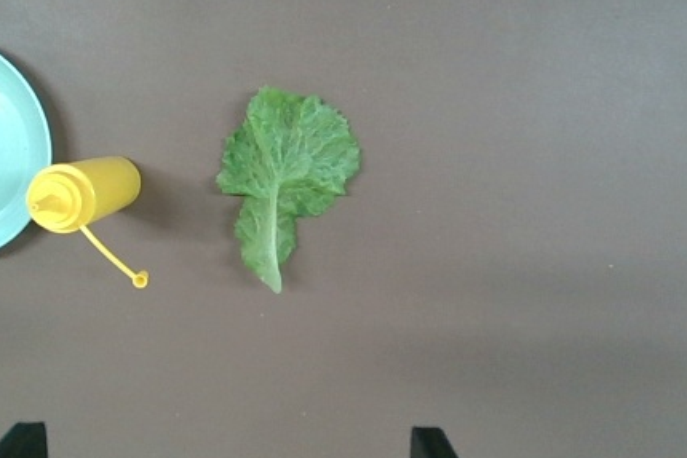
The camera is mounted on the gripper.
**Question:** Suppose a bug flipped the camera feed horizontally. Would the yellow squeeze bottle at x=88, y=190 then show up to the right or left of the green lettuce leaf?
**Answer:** right

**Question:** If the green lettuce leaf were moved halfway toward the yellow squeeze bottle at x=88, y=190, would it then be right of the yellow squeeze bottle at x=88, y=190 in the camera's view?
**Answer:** yes

